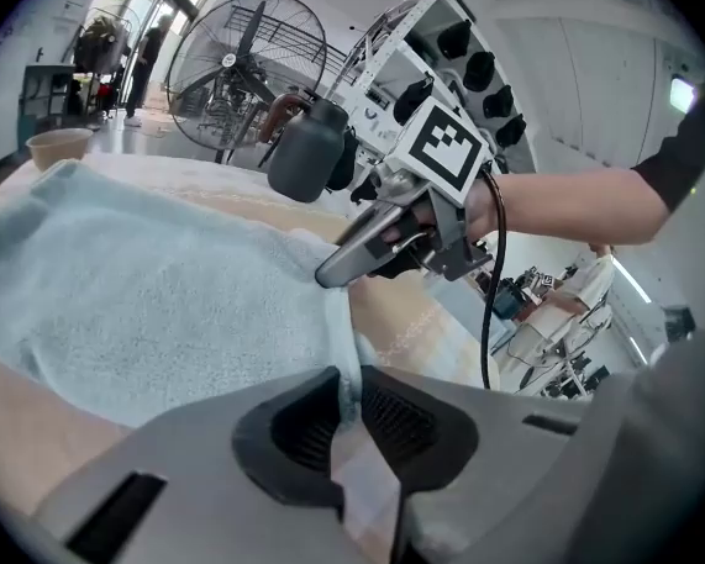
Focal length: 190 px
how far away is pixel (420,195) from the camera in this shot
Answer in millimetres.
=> Around 134 millimetres
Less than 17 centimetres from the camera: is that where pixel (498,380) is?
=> No
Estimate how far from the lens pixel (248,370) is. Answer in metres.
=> Around 0.111 metres
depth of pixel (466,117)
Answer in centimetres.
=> Around 70.1 centimetres
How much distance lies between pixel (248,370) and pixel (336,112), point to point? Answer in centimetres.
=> Around 44.3 centimetres
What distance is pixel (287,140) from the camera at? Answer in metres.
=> Around 0.306 metres
